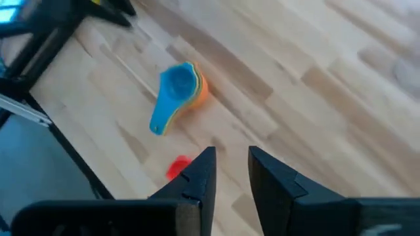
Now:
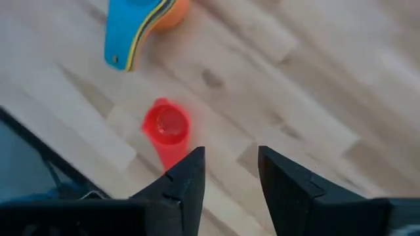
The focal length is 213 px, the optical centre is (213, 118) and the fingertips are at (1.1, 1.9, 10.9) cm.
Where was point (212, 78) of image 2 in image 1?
[218, 143]
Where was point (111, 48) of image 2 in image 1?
[154, 121]
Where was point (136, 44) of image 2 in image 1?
[171, 119]
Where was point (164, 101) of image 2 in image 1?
[183, 157]
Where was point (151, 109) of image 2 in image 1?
[174, 162]
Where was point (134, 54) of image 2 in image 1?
[169, 125]
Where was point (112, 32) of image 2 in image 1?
[157, 111]
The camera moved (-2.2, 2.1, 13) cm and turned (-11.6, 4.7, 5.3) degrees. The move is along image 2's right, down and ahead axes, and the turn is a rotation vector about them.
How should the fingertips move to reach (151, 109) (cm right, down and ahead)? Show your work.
Match in image 1: (174, 162)
Lens distortion: small
Without the rotation = (174, 162) rotated by (11.6, -4.7, -5.3) degrees = (159, 123)
Shift in y = 123 - 109 = 14 px
Pixels from centre = 123 - 118 = 5 px
Depth = (focal length · move down - pixels from centre · move ahead) / shift = (213 · 2.1 - 5 · 13) / 14 = (447.3 - 65) / 14 = 382.3 / 14 = 27.3 cm
Right of the camera = (x - centre x) · depth / focal length = (151 - 213) · 27.3 / 213 = -7.9 cm
Down from the camera = (y - centre y) · depth / focal length = (109 - 118) · 27.3 / 213 = -1.2 cm
Offset = (right, down, depth) - fingertips = (-7.9, -1.2, 27.3) - (1.1, 1.9, 10.9) = (-9.0, -3.1, 16.4) cm
Is that point where the fingertips would close? no
